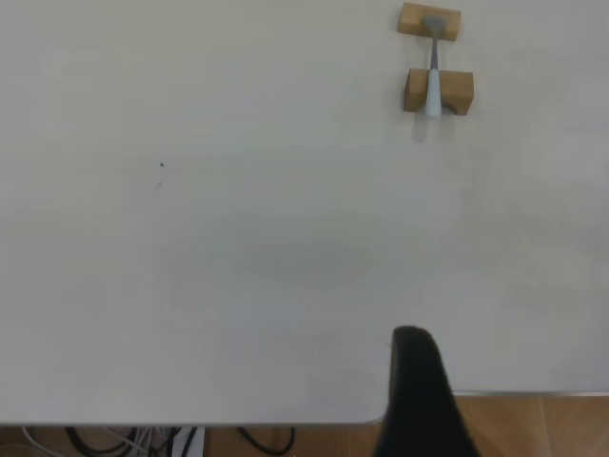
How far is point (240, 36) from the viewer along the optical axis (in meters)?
0.614

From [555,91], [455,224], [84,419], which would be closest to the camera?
[84,419]

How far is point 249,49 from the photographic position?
60.6 cm

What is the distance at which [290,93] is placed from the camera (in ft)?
1.913

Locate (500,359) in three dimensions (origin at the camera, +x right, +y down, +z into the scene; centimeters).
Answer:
(15.3, 10.0, 47.2)

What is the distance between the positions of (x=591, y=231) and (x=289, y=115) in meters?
0.296

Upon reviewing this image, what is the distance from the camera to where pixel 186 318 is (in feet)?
1.592

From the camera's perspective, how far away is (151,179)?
1.775 feet

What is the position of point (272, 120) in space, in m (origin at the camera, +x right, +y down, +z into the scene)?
(-0.037, -0.113, 0.570)

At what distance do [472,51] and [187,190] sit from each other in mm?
324

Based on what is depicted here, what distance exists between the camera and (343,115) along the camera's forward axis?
0.572 meters

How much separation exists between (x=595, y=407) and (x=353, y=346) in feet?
3.072

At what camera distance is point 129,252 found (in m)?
0.510

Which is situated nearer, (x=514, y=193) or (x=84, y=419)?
(x=84, y=419)

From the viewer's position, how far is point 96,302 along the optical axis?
49.1 centimetres

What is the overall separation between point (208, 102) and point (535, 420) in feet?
3.216

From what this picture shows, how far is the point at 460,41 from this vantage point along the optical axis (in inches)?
24.08

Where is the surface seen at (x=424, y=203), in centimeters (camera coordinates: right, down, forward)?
(10.4, -3.0, 53.2)

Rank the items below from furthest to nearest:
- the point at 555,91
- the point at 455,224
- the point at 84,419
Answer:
the point at 555,91, the point at 455,224, the point at 84,419

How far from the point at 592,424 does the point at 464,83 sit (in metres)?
0.938

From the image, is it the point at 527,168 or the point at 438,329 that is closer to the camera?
the point at 438,329

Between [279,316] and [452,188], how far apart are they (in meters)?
0.200
